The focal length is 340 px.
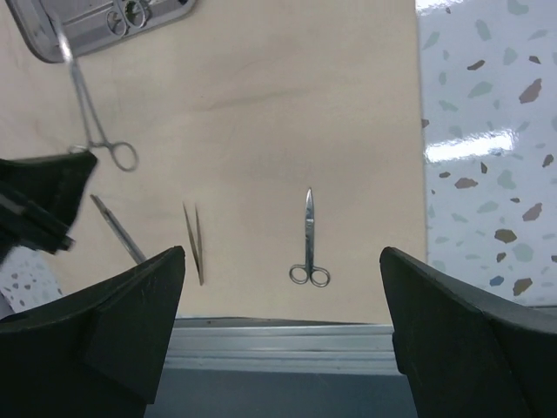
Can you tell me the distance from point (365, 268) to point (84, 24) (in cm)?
43.5

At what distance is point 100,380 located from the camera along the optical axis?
8.2cm

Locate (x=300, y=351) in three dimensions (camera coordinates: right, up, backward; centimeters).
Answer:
(2.3, -20.3, -50.7)

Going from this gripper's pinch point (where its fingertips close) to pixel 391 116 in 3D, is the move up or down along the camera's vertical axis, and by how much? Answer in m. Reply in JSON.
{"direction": "up", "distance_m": 0.116}

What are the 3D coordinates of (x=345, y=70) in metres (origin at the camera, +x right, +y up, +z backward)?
(0.058, 0.141, -0.334)

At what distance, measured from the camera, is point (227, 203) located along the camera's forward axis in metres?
0.43

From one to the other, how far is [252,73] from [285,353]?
392 millimetres

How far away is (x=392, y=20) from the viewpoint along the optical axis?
12.06 inches

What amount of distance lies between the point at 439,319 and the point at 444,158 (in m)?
0.29

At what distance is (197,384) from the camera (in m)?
0.61

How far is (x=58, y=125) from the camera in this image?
0.46 metres

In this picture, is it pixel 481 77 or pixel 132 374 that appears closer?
pixel 132 374

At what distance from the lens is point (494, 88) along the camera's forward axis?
1.006ft

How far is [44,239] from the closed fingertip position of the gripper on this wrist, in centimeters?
20.7

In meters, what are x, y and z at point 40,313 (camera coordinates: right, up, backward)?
(-0.057, -0.023, -0.078)

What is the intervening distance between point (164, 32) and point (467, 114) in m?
0.32

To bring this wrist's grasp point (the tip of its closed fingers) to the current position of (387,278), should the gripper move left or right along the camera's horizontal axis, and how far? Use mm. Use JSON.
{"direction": "right", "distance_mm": 43}

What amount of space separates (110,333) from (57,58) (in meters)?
0.46

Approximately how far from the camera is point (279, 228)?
1.404 ft

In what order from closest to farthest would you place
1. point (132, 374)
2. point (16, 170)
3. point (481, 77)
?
point (132, 374), point (16, 170), point (481, 77)

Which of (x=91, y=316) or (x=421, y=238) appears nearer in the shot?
(x=91, y=316)

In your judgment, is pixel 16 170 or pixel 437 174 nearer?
pixel 16 170

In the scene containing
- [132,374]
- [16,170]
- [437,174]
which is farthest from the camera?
[437,174]

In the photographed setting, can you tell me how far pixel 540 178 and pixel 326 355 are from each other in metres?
0.35

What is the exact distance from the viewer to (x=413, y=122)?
33.7 centimetres

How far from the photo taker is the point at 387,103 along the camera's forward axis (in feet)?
1.10

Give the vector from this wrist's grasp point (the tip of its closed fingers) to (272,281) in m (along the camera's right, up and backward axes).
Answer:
(-0.016, -0.073, -0.317)
